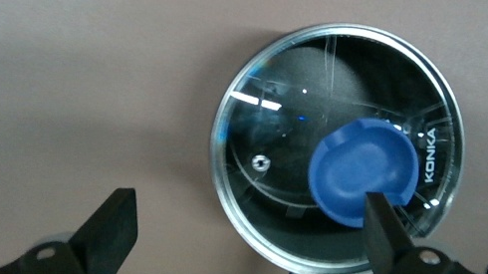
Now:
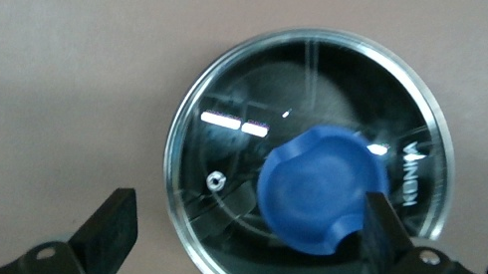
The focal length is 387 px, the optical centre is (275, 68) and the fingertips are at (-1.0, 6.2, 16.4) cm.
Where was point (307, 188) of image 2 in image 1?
[350, 170]
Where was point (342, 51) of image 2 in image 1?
[366, 42]
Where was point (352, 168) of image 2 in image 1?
[388, 153]
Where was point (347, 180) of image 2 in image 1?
[383, 163]
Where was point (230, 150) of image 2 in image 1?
[275, 136]
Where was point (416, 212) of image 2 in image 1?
[434, 187]
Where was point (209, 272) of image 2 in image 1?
[252, 241]
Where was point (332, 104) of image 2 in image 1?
[348, 84]
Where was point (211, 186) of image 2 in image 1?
[256, 168]
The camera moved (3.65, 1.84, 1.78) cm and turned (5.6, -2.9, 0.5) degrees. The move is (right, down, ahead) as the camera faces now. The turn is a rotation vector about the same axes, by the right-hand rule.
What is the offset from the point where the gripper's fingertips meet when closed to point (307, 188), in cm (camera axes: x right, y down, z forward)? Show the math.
Same point in image 1: (350, 170)
Lens distortion: small
Without the rotation = (350, 170) rotated by (-5.6, 2.9, -0.5) degrees = (374, 212)
Shift in x = 374 − 307 = 67 px
Pixels from centre = 374 − 275 = 99 px
Depth = (focal length × move right − pixels from centre × move ahead) / shift = (387 × 3.65 − 99 × 1.78) / 67 = (1412.55 − 176.22) / 67 = 1236.33 / 67 = 18.5 cm
Right of the camera = (x − centre x) × depth / focal length = (307 − 275) × 18.5 / 387 = 1.5 cm
Down from the camera = (y − centre y) × depth / focal length = (188 − 68) × 18.5 / 387 = 5.7 cm
Offset = (right, down, depth) − fingertips = (1.5, 5.7, 18.5) − (-1.0, 6.2, 16.4) = (2.5, -0.5, 2.1) cm
Between the fingers? no
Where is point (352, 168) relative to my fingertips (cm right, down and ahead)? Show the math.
Same point in image 1: (388, 153)
Lens distortion: small
Without the rotation = (388, 153) rotated by (-5.6, 2.9, -0.5) degrees = (414, 194)
Shift in x = 414 − 352 = 62 px
Pixels from centre = 414 − 275 = 139 px
Depth = (focal length × move right − pixels from centre × move ahead) / shift = (387 × 3.65 − 139 × 1.78) / 62 = (1412.55 − 247.42) / 62 = 1165.13 / 62 = 18.8 cm
Right of the camera = (x − centre x) × depth / focal length = (352 − 275) × 18.8 / 387 = 3.7 cm
Down from the camera = (y − centre y) × depth / focal length = (168 − 68) × 18.8 / 387 = 4.9 cm
Offset = (right, down, depth) − fingertips = (3.7, 4.9, 18.8) − (-1.0, 6.2, 16.4) = (4.7, -1.3, 2.4) cm
Between the fingers? no
